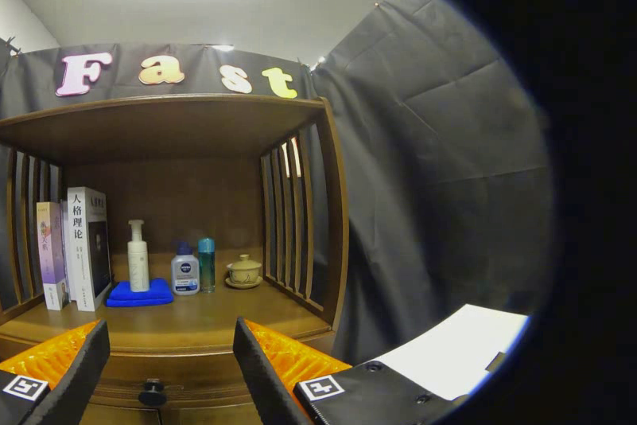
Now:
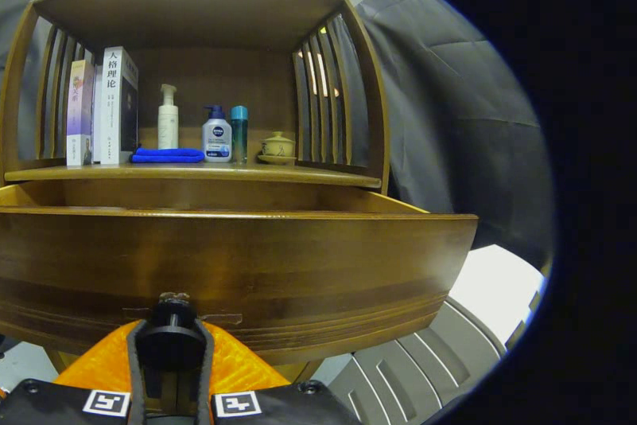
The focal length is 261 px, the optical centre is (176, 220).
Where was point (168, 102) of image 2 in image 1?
[136, 238]
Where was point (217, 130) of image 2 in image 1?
[185, 267]
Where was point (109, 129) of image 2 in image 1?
[81, 281]
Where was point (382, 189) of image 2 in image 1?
[334, 328]
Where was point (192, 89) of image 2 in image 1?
[160, 207]
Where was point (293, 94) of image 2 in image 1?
[260, 203]
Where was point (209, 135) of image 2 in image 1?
[177, 272]
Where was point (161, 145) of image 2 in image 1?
[133, 282]
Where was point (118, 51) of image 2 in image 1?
[81, 193]
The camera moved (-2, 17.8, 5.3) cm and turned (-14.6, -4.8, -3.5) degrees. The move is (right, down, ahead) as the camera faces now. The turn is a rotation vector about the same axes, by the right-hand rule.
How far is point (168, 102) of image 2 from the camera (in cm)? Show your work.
Match in image 1: (136, 238)
Lens distortion: too large to triangulate
Depth ≈ 49.9 cm
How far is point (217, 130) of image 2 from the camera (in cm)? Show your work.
Match in image 1: (185, 267)
Lens distortion: too large to triangulate
Depth ≈ 49.1 cm
